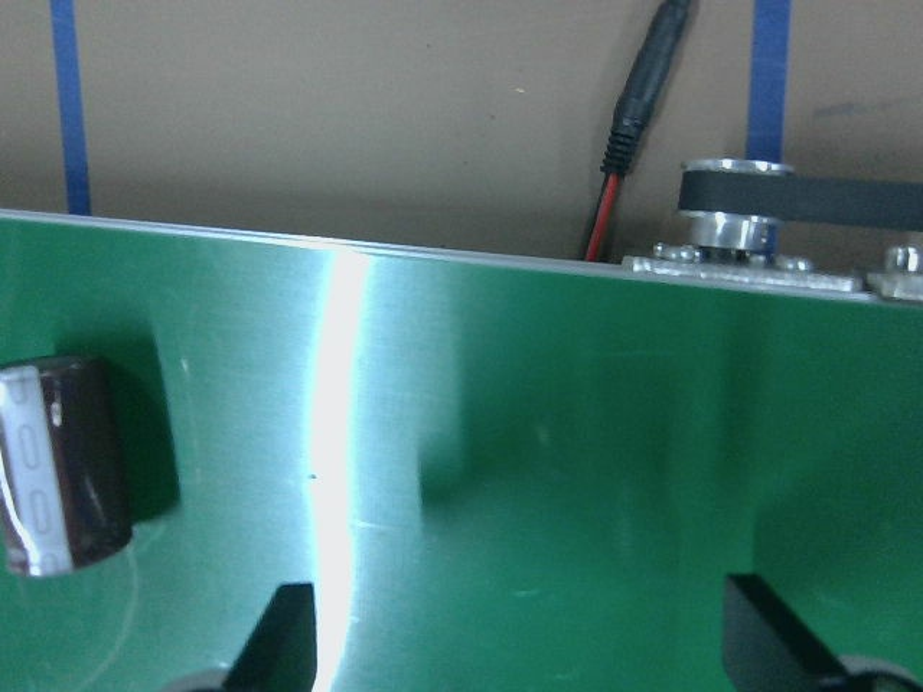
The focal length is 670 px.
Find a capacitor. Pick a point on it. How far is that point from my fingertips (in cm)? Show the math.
Where the fingertips would meet: pixel (515, 592), depth ≈ 16.0 cm
Capacitor: pixel (58, 462), depth ≈ 17.4 cm
Forward = object depth - fingertip depth = 17.4 - 16.0 = 1.4 cm
Right of the fingertips ≈ -11.8 cm
Down from the fingertips ≈ -2.9 cm
Total distance = sqrt(forward^2 + right^2 + down^2) = sqrt(1.4^2 + (-11.8)^2 + (-2.9)^2) = 12.2 cm
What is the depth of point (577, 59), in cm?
20.8
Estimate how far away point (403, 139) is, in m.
0.224
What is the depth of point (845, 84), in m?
0.193
